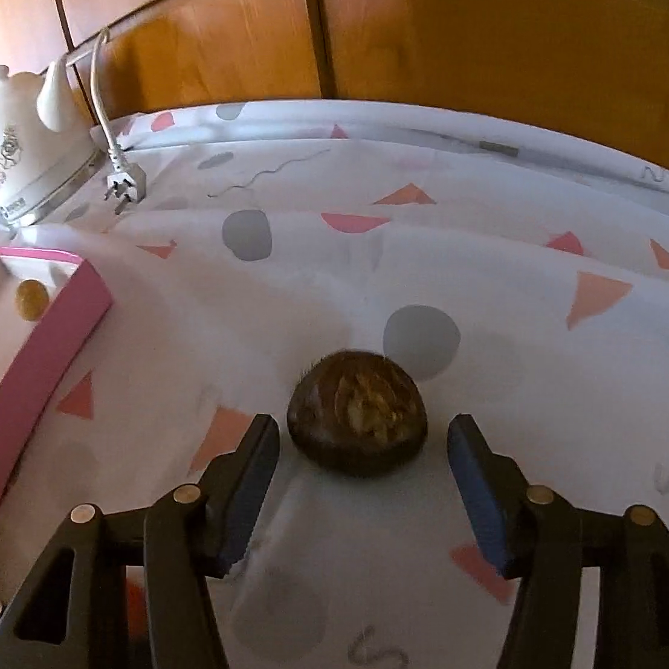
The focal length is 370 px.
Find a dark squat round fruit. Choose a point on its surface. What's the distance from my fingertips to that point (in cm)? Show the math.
Where the fingertips would meet: at (366, 423), depth ~ 12.9 cm
Dark squat round fruit: at (355, 414), depth ~ 10.9 cm
Ahead = object depth - fingertip depth = 10.9 - 12.9 = -2.0 cm
Right of the fingertips ~ -0.3 cm
Down from the fingertips ~ -0.8 cm
Straight-line distance = sqrt(ahead**2 + right**2 + down**2) = sqrt((-2.0)**2 + (-0.3)**2 + (-0.8)**2) = 2.2 cm
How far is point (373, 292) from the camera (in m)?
0.158
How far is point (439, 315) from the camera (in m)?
0.148
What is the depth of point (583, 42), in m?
0.164
